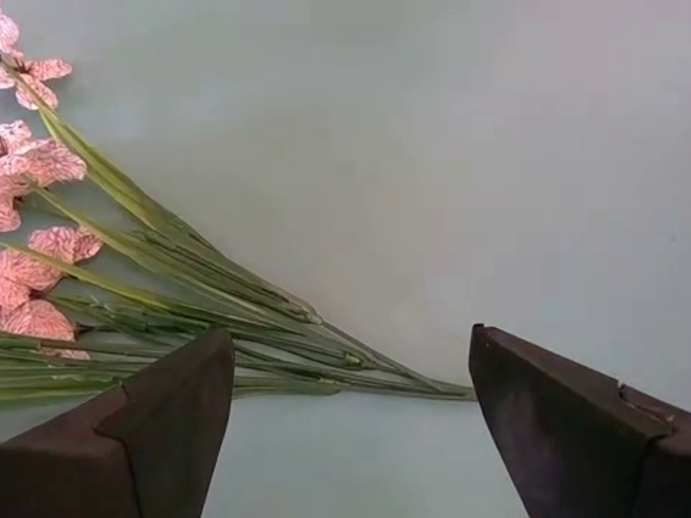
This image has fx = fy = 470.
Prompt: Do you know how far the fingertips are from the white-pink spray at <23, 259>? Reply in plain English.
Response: Distance from the fingertips to the white-pink spray at <23, 259>: 13.3 cm.

